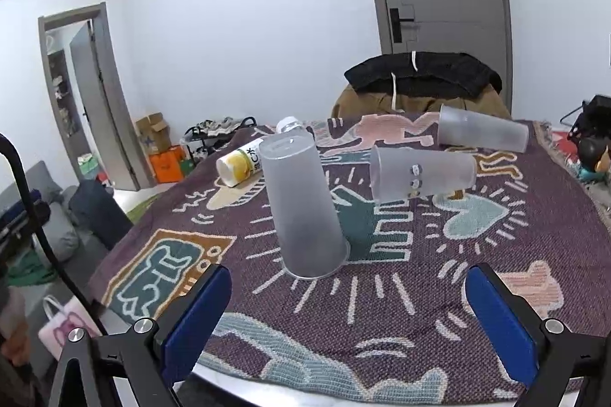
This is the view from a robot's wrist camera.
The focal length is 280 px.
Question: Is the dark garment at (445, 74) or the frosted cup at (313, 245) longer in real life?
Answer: The dark garment

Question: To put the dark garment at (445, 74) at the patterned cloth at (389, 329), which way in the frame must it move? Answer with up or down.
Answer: Down

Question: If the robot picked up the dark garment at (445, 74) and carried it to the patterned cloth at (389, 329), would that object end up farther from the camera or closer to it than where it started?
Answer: Closer

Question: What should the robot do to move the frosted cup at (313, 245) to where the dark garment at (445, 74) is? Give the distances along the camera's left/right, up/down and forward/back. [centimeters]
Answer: Right by 32.9 cm, up by 39.4 cm, forward by 46.1 cm

